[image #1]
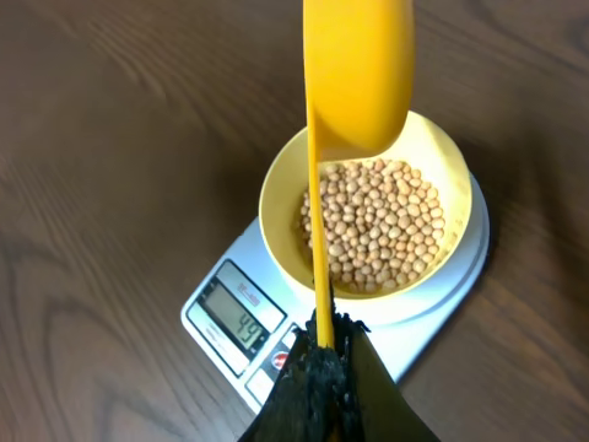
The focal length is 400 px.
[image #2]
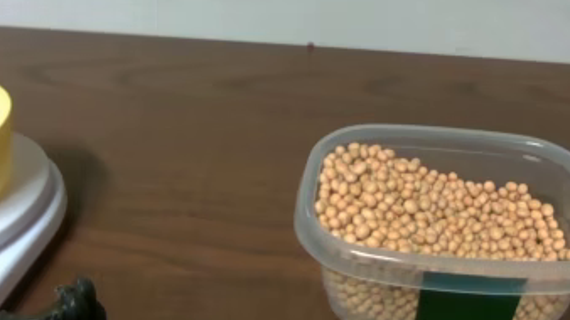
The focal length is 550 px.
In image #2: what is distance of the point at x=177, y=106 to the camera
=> About 499 mm.
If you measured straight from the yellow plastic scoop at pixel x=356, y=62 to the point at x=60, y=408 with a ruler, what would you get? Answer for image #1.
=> Looks like 360 mm.
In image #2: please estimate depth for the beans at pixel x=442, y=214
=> Approximately 280 mm.
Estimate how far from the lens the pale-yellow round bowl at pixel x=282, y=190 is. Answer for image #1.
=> The depth is 250 mm.
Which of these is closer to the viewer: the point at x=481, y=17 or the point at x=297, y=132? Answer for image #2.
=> Going with the point at x=297, y=132.
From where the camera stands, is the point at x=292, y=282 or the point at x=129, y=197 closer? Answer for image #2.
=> I'd say the point at x=292, y=282.
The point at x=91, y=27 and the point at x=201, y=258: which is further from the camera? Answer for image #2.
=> the point at x=91, y=27
